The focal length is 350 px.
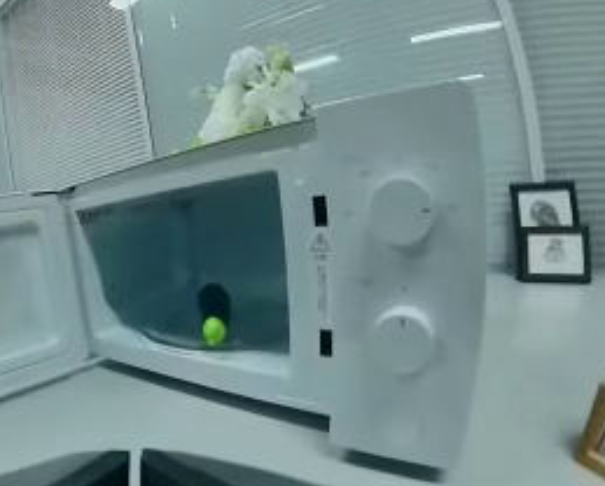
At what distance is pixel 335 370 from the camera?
26.0 cm

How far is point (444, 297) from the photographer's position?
225 mm

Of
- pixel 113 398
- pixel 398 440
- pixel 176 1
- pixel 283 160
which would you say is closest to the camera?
pixel 398 440

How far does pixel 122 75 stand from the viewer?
1147 millimetres

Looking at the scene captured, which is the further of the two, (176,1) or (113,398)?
(176,1)

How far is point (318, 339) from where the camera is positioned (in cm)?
29.3

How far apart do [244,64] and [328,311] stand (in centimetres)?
27.1

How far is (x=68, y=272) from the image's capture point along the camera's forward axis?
375mm

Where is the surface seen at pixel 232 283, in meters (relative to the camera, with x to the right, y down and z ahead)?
(-0.120, 0.072, 0.628)

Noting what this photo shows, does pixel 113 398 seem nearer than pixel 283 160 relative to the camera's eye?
No

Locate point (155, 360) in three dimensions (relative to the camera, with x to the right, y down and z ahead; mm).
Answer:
(-158, 136, 364)

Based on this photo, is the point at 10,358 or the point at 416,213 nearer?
the point at 416,213

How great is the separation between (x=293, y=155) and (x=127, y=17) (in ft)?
4.175

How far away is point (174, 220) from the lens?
1.944 ft

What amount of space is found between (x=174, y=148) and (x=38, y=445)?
1050mm

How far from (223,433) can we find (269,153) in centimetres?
24.3

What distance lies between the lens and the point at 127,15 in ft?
3.615

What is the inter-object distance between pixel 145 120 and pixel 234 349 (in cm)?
105.2

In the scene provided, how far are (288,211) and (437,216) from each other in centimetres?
11.4

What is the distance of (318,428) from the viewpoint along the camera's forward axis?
0.304m

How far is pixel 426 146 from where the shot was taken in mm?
217

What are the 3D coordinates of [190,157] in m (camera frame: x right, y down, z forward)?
(-0.097, -0.080, 0.313)

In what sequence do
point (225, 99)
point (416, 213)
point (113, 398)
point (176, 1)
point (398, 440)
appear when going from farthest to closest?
point (176, 1)
point (225, 99)
point (113, 398)
point (398, 440)
point (416, 213)
